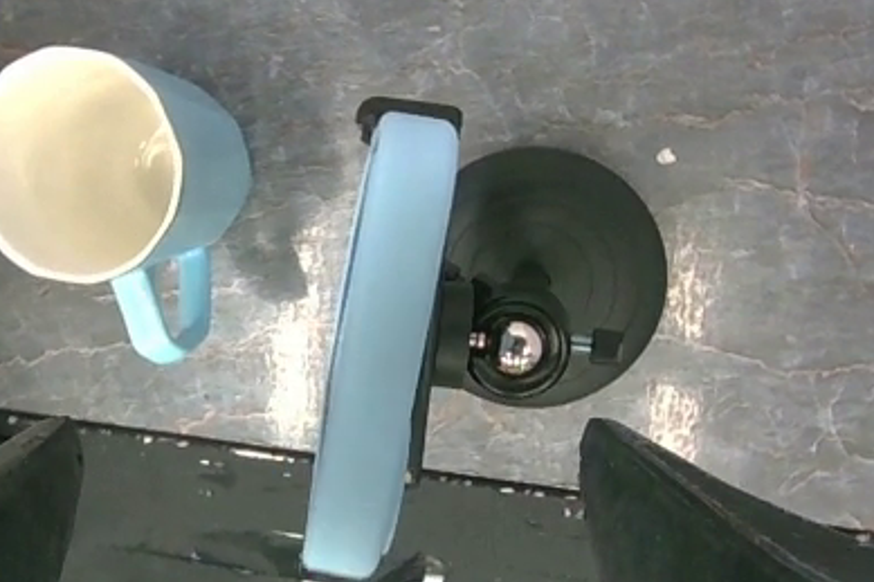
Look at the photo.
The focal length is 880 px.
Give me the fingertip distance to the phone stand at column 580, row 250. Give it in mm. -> 248 millimeters
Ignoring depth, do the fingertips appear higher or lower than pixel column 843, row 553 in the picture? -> higher
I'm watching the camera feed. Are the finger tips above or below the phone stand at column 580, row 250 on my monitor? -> below
